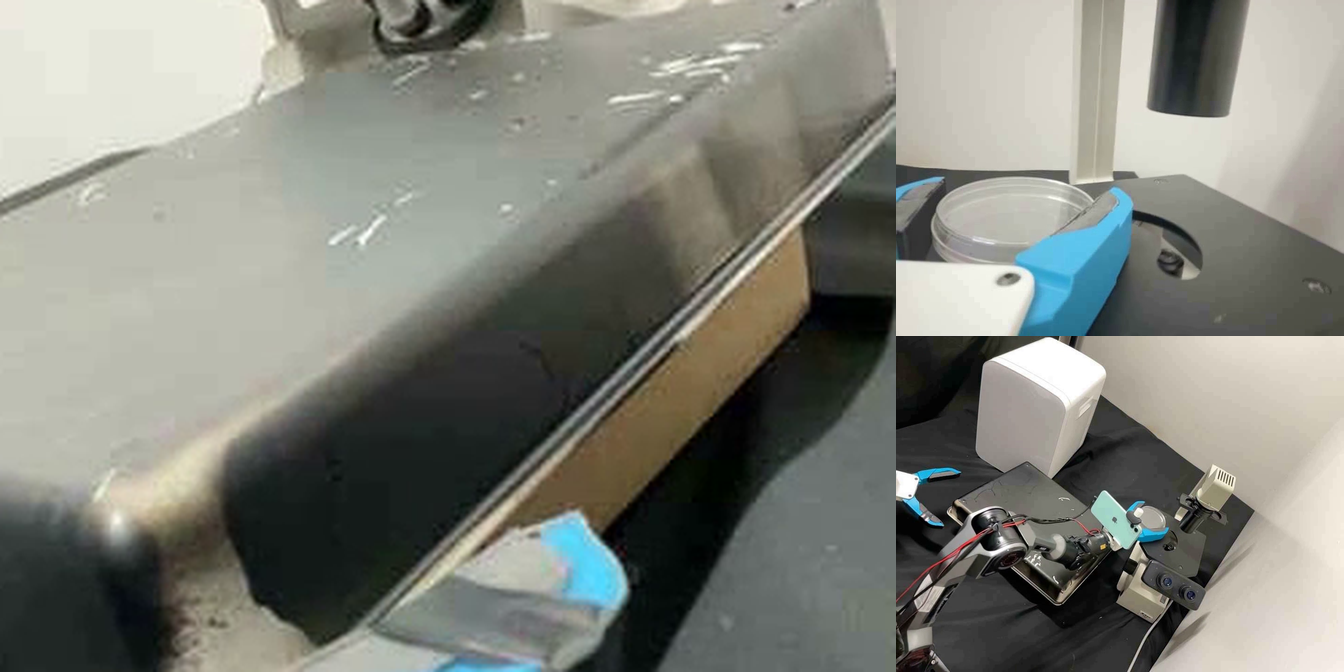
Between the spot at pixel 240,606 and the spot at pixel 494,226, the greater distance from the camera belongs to the spot at pixel 494,226.
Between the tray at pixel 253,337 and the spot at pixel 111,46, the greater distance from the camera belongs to the spot at pixel 111,46.
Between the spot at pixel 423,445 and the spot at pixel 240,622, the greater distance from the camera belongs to the spot at pixel 423,445.
